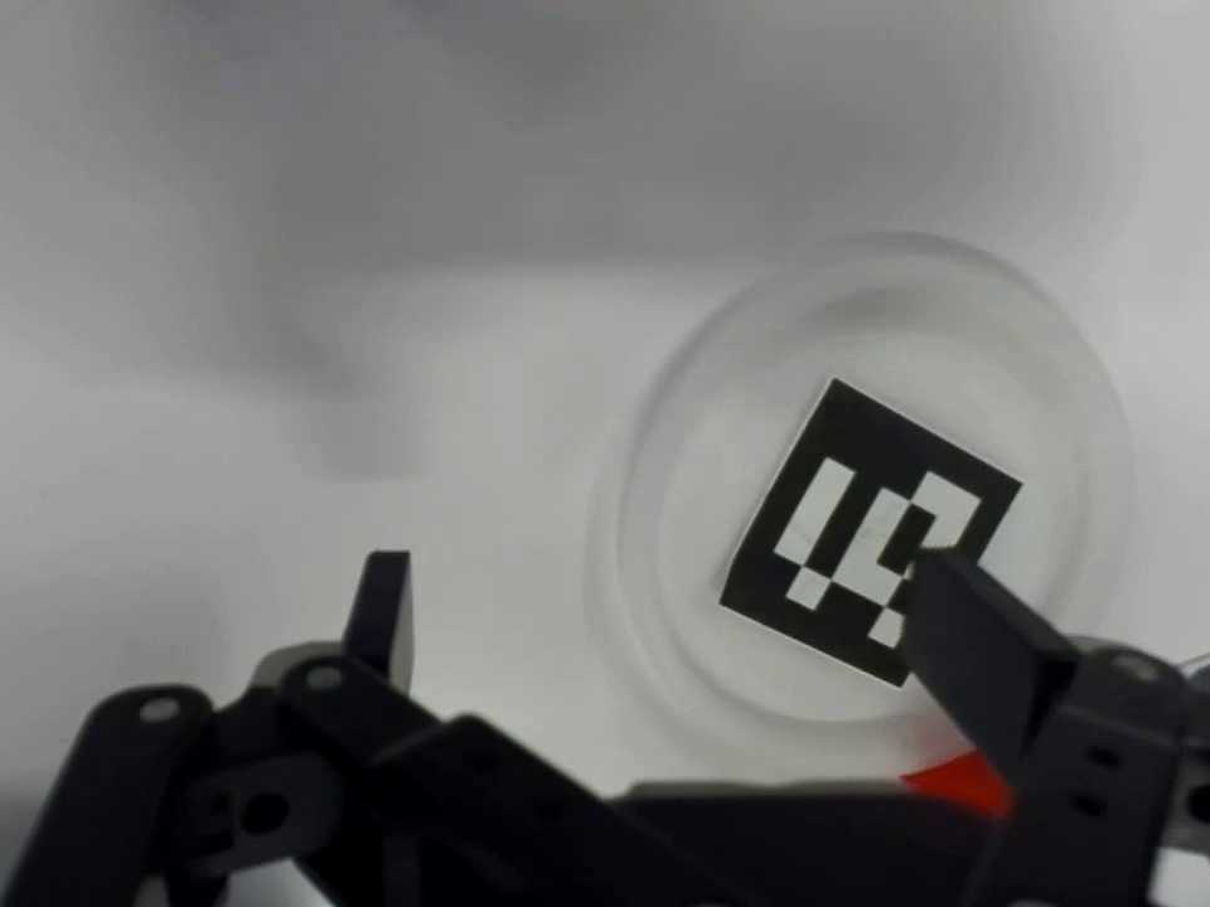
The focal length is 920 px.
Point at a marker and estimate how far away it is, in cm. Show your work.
Pixel: (855, 530)
Edge pixels: (806, 645), (928, 430)
Size in the image = √((928 − 806)² + (645 − 430)²) = 247 px
True size ≈ 5.6 cm
Distance from the camera = focal length × true size / size in the image = 920 × 5.6 / 247 = 20.9 cm
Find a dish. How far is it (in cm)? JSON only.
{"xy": [722, 428], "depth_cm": 19.9}
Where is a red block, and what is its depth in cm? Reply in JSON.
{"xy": [964, 780], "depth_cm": 21.7}
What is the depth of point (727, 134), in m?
0.186
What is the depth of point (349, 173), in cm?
17.7
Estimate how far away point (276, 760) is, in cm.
11.2
